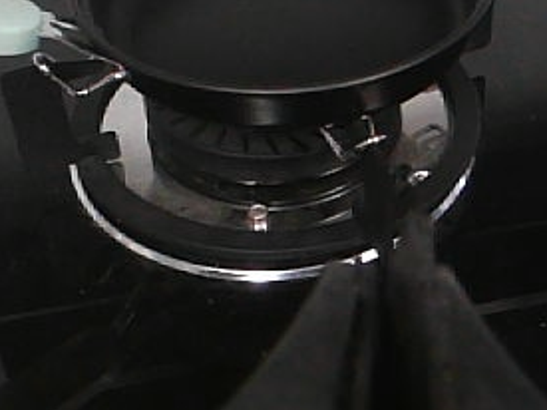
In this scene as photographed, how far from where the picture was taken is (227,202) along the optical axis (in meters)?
0.39

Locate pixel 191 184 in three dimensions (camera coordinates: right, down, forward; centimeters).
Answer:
(-3.2, -0.9, 39.3)

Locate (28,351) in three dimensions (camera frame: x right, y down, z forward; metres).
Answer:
(-0.084, 0.050, 0.363)

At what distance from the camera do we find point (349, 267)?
12.2cm

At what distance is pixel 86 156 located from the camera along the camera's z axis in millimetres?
407

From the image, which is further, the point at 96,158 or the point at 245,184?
the point at 96,158

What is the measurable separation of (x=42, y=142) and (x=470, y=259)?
0.17 meters

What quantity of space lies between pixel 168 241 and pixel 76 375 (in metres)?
0.06

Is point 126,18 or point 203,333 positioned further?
point 126,18

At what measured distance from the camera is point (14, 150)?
17.37 inches

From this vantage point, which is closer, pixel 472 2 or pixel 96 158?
pixel 472 2

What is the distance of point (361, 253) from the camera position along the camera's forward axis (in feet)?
1.25

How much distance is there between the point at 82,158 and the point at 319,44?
10.7cm

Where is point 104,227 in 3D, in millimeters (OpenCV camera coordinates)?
(-65, 8, 396)

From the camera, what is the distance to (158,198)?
394 mm

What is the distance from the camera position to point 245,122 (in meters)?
0.33

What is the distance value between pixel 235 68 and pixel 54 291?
0.11 m

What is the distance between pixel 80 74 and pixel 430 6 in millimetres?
140

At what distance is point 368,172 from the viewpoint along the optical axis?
0.34 metres

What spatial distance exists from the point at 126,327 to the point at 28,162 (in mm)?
81

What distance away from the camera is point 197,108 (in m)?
0.34
